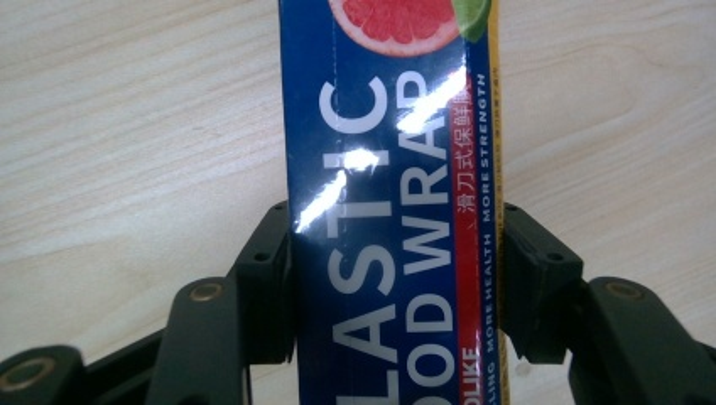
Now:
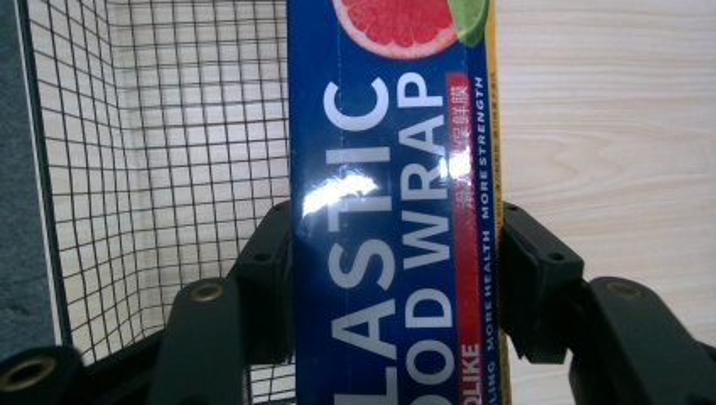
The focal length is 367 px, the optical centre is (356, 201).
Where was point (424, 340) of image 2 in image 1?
moved
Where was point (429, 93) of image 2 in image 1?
moved
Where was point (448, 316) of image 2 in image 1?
moved
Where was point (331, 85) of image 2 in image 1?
moved
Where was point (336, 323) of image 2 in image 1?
moved
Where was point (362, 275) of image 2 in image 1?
moved
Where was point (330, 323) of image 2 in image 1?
moved
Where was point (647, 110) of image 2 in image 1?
hidden
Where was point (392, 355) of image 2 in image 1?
moved
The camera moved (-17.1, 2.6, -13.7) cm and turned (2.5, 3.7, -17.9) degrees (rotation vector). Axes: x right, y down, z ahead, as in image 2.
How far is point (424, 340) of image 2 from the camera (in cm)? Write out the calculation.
Same point in image 1: it moved, so can't triangulate
Estimated depth ~ 7.1 cm
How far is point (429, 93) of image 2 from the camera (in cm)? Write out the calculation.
Same point in image 1: it moved, so can't triangulate
Estimated depth ~ 7.5 cm
